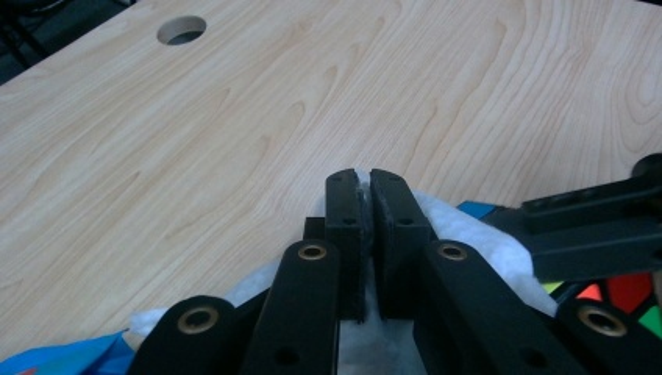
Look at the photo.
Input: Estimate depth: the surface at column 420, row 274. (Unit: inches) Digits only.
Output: 2.9
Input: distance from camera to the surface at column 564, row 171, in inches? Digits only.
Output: 8.8
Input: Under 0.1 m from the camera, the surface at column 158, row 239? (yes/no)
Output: No.
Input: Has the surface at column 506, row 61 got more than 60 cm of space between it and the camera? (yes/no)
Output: No.
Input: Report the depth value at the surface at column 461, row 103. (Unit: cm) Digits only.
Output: 26.0
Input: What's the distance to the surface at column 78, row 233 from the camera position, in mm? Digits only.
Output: 219
